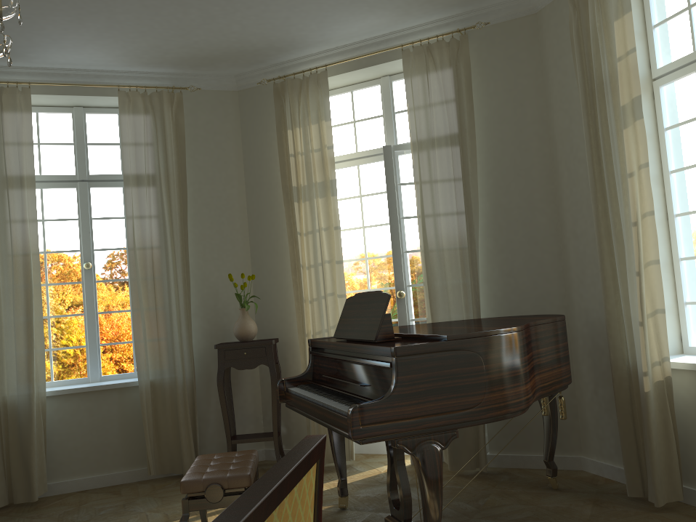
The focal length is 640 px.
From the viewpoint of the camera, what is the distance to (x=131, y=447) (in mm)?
5591

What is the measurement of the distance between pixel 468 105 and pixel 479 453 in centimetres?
268

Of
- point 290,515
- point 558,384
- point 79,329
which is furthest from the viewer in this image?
point 79,329

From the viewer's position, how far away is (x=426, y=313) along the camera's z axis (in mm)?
5144

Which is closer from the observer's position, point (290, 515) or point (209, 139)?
point (290, 515)

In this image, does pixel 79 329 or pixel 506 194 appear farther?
pixel 79 329

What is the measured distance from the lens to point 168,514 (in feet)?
15.0

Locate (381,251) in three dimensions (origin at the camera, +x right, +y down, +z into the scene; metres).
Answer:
(0.31, -0.08, 5.85)

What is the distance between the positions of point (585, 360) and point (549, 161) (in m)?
1.52

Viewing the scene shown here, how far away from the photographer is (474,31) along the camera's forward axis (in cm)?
520

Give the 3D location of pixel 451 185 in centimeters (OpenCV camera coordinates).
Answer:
(82, -60, 510)

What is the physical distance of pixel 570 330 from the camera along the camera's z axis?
482 cm

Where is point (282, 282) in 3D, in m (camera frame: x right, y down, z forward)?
(-0.60, 0.20, 5.93)

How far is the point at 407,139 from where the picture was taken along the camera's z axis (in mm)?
5770

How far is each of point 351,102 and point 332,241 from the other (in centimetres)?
139

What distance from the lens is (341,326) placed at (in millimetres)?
4034

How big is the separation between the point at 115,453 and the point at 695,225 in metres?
4.84

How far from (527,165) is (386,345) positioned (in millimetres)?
2439

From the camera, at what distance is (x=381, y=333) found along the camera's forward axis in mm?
3468

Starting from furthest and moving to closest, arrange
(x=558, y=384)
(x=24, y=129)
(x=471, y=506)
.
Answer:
(x=24, y=129) → (x=471, y=506) → (x=558, y=384)

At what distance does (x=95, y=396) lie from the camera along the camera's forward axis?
5.54 meters

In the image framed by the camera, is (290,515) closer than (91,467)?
Yes

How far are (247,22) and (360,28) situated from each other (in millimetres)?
927
